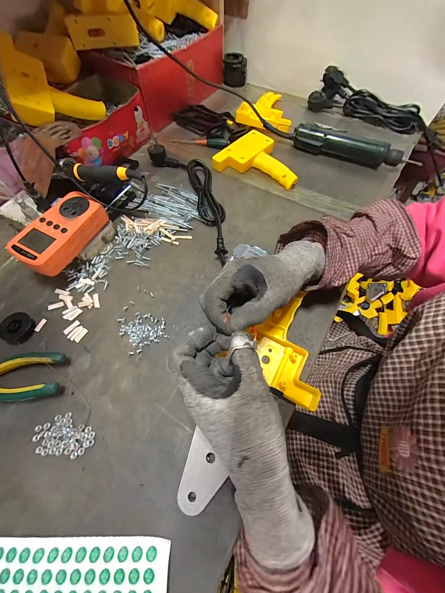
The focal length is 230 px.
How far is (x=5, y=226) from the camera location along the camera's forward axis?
0.397m

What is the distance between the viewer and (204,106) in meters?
0.565

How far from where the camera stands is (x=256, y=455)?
16.1cm

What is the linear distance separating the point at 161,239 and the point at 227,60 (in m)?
0.573

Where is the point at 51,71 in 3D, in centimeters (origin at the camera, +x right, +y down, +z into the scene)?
(-33.1, -43.7, 43.9)

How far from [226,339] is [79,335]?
21.5 cm

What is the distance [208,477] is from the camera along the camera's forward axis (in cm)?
22.7

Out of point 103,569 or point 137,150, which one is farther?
point 137,150

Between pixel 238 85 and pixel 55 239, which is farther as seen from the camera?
pixel 238 85

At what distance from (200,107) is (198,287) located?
0.506 meters

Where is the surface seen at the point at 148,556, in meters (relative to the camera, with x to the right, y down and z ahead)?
(-0.067, 0.234, 0.203)

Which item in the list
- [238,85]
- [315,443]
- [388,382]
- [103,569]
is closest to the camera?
[103,569]

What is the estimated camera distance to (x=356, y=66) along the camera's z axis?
573mm

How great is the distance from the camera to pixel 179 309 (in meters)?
0.330

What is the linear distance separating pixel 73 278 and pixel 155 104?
43.4 centimetres

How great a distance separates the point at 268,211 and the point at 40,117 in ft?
1.398

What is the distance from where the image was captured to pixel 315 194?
429 mm

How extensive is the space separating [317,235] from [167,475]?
0.318 m

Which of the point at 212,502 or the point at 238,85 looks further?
the point at 238,85

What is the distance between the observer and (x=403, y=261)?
0.304m

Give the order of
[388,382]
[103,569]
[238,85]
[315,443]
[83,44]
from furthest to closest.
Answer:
1. [238,85]
2. [83,44]
3. [315,443]
4. [388,382]
5. [103,569]

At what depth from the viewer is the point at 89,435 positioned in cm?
25.5

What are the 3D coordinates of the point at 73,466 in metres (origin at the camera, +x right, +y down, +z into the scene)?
(-0.160, 0.182, 0.243)
